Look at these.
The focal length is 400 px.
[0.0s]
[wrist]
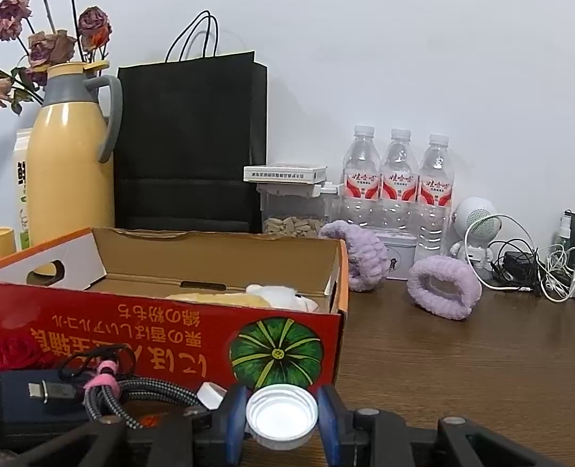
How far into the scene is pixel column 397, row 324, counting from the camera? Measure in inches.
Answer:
15.7
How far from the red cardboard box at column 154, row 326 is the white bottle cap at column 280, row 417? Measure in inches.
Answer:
6.0
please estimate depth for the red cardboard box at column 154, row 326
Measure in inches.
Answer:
9.6
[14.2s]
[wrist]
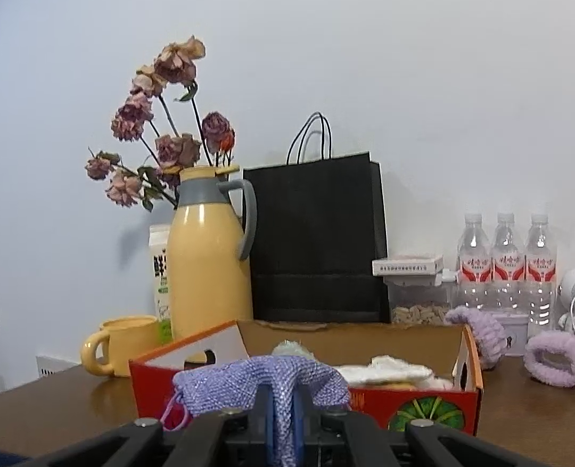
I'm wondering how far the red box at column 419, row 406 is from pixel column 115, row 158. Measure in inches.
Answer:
31.3
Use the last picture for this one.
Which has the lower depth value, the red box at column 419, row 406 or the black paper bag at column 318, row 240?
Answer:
red box
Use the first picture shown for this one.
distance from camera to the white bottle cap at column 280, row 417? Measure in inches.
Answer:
4.6
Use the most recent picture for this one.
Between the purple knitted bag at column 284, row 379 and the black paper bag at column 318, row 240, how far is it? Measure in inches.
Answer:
22.2
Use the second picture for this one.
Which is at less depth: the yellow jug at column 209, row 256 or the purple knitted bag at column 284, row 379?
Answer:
purple knitted bag
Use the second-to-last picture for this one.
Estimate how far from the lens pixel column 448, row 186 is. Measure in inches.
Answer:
24.0
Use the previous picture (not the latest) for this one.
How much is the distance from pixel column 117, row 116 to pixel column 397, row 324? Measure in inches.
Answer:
17.5
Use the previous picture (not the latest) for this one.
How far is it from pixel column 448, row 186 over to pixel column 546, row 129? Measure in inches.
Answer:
10.0
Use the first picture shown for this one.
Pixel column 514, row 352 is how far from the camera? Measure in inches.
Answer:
13.2
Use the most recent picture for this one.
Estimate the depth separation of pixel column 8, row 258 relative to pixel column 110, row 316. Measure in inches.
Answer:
9.8
